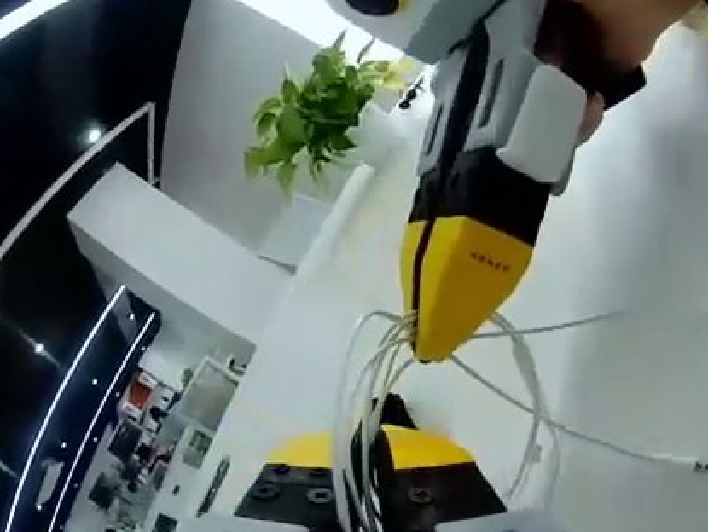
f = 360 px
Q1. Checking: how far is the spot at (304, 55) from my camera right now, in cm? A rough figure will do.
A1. 215 cm

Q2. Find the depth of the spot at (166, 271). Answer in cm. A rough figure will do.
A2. 254 cm

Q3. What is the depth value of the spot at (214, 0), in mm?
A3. 1952 mm

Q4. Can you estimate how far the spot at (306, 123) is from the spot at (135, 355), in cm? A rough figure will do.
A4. 553 cm

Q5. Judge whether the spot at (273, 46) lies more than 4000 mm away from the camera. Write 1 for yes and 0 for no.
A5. 0

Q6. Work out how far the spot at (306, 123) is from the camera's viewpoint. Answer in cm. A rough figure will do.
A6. 74 cm

